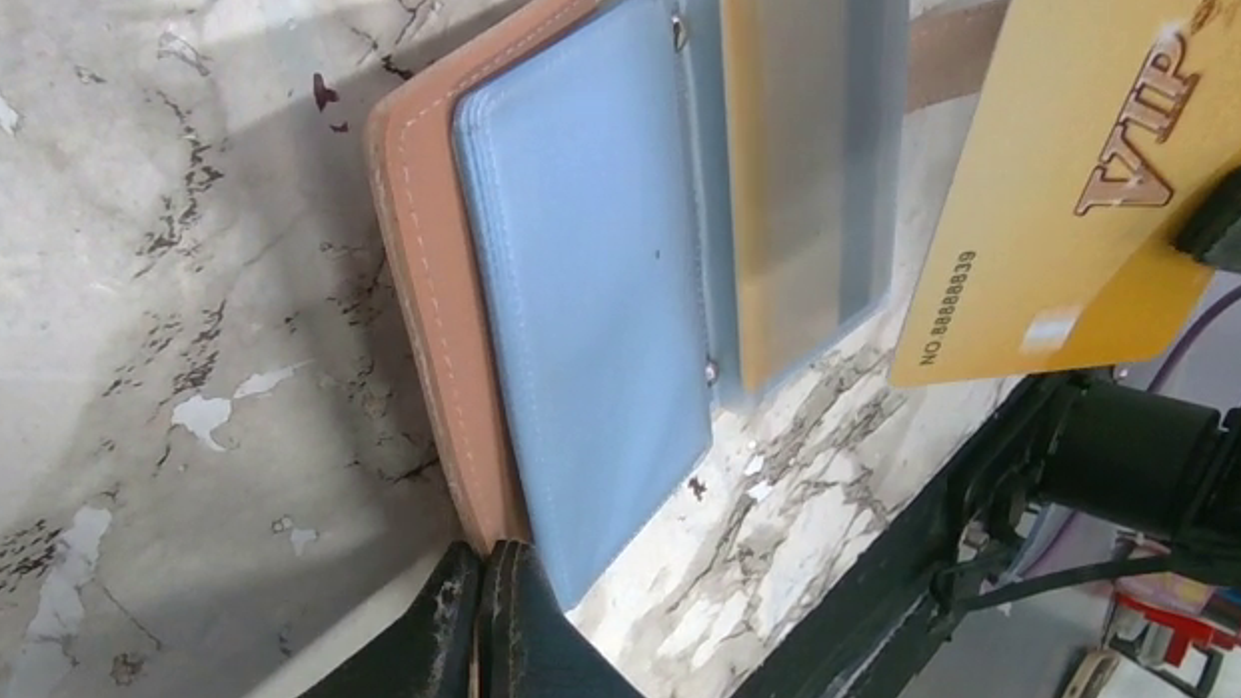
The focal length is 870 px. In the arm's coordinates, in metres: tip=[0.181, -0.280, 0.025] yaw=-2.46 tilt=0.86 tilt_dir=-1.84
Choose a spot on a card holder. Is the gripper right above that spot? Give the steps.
Card holder: at (572, 127)
Going straight down, the gripper lands at: (441, 532)
Gap right in the image: about 0.010 m
Gap up in the image: about 0.071 m
Image right, in the arm's axes = (cos(yaw), sin(yaw)) = (cos(-2.46), sin(-2.46)) = (-0.777, -0.630)
Image up, in the arm's axes = (-sin(yaw), cos(yaw)) = (0.630, -0.777)
Move = gap right * image right + gap up * image up = 0.010 * (-0.777, -0.630) + 0.071 * (0.630, -0.777) = (0.037, -0.061) m
Goal = tip + move = (0.181, -0.280) + (0.037, -0.061) = (0.218, -0.341) m
Length of the move = sqrt(0.037^2 + (-0.061)^2) = 0.071 m
Lined up (within 0.02 m)? 0.071 >= 0.02, so no
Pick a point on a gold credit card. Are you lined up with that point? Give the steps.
Gold credit card: at (1172, 67)
Going straight down, the gripper lands at: (441, 532)
Gap right in the image: about 0.071 m
Gap up in the image: about 0.079 m
Image right, in the arm's axes = (cos(yaw), sin(yaw)) = (cos(-2.46), sin(-2.46)) = (-0.777, -0.630)
Image up, in the arm's axes = (-sin(yaw), cos(yaw)) = (0.630, -0.777)
Move = gap right * image right + gap up * image up = 0.071 * (-0.777, -0.630) + 0.079 * (0.630, -0.777) = (-0.005, -0.106) m
Goal = tip + move = (0.181, -0.280) + (-0.005, -0.106) = (0.176, -0.386) m
Length of the move = sqrt((-0.005)^2 + (-0.106)^2) = 0.106 m
Lined up (within 0.02 m)? 0.106 >= 0.02, so no
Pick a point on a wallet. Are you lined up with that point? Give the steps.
Wallet: at (636, 157)
Going straight down, the gripper lands at: (441, 532)
Gap right in the image: about 0.027 m
Gap up in the image: about 0.065 m
Image right, in the arm's axes = (cos(yaw), sin(yaw)) = (cos(-2.46), sin(-2.46)) = (-0.777, -0.630)
Image up, in the arm's axes = (-sin(yaw), cos(yaw)) = (0.630, -0.777)
Move = gap right * image right + gap up * image up = 0.027 * (-0.777, -0.630) + 0.065 * (0.630, -0.777) = (0.020, -0.068) m
Goal = tip + move = (0.181, -0.280) + (0.020, -0.068) = (0.201, -0.348) m
Length of the move = sqrt(0.020^2 + (-0.068)^2) = 0.071 m
Lined up (within 0.02 m)? 0.071 >= 0.02, so no
